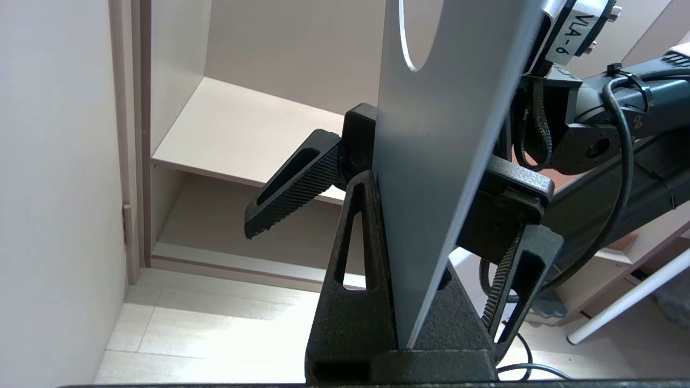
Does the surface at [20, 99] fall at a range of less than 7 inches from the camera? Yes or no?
No
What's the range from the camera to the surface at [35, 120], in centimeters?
~40.9 centimeters
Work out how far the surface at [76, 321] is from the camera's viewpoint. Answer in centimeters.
~63.0 centimeters
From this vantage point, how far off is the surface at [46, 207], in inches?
~18.2 inches
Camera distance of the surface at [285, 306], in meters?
~1.069 meters
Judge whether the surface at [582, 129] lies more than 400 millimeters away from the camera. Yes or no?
No
